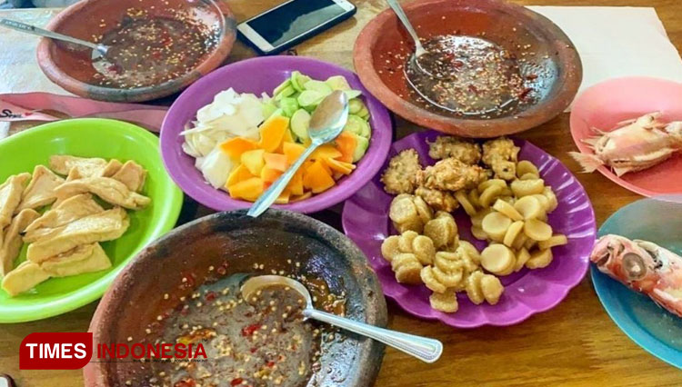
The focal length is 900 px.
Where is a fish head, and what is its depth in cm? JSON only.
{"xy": [623, 259], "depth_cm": 86.1}
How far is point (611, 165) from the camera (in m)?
0.995
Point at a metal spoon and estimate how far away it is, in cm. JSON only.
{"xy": [359, 328], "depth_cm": 79.1}
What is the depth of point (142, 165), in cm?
100.3
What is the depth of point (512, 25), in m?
1.109
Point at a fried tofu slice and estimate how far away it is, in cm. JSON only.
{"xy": [80, 234], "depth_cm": 90.5}
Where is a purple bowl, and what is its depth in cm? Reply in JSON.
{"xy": [518, 283], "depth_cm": 89.5}
